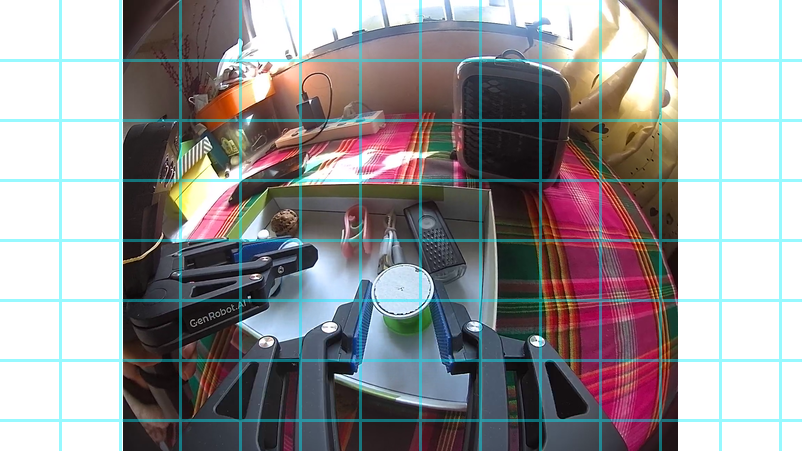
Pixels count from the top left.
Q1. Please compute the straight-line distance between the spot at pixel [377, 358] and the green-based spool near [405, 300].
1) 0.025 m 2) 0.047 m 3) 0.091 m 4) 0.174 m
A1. 2) 0.047 m

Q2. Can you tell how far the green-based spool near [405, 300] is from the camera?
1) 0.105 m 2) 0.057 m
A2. 1) 0.105 m

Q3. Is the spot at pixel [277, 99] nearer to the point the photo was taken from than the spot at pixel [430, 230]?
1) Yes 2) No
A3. 2) No

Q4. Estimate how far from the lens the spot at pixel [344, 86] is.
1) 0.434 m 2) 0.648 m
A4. 1) 0.434 m

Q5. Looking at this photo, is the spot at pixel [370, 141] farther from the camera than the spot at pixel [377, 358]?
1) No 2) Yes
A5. 2) Yes

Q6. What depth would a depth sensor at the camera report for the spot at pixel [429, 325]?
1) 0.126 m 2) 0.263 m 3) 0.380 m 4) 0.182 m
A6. 1) 0.126 m

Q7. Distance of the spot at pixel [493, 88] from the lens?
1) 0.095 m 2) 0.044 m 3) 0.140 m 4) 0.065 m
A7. 3) 0.140 m

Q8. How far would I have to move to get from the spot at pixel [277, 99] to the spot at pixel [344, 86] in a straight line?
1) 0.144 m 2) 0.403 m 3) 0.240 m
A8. 3) 0.240 m

